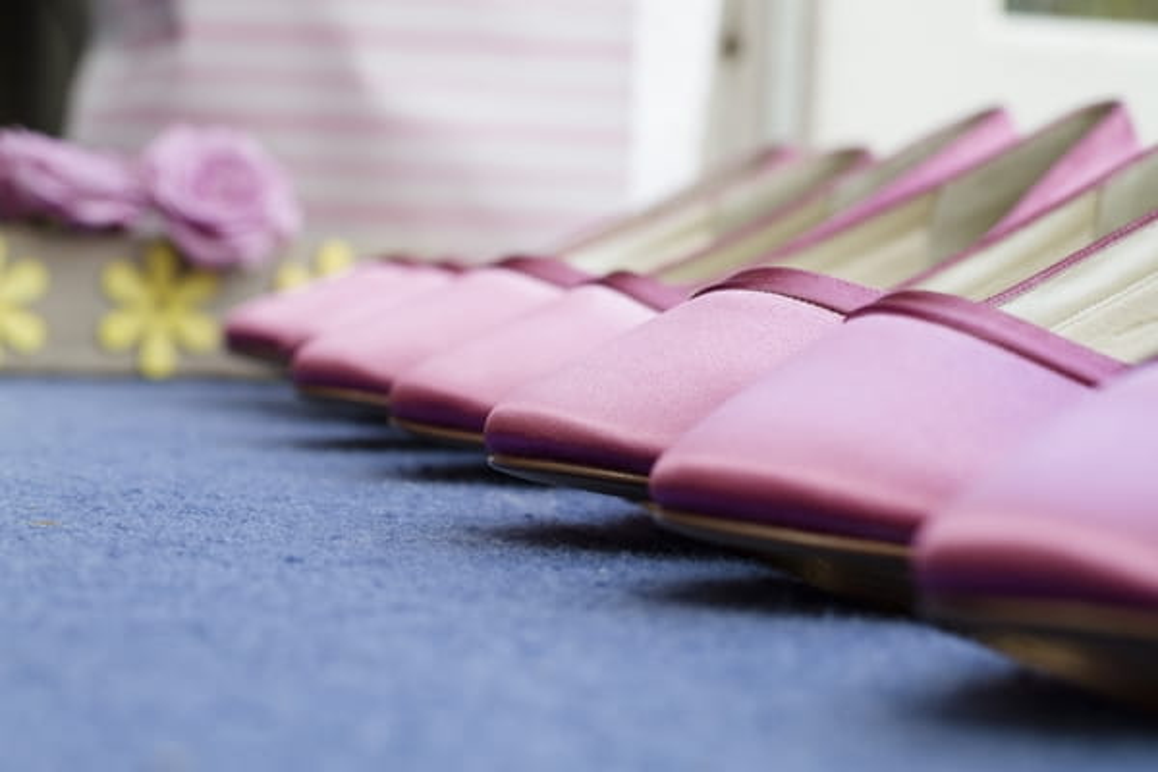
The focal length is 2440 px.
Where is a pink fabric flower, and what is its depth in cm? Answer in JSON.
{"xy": [219, 195], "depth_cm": 103.9}
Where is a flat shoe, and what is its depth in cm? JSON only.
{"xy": [805, 307], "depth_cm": 57.6}
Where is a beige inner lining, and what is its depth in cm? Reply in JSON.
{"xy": [940, 215], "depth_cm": 72.1}
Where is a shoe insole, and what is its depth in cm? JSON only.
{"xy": [803, 211], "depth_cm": 78.7}
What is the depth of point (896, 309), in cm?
52.9
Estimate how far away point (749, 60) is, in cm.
128.8
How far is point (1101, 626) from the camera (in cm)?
44.7
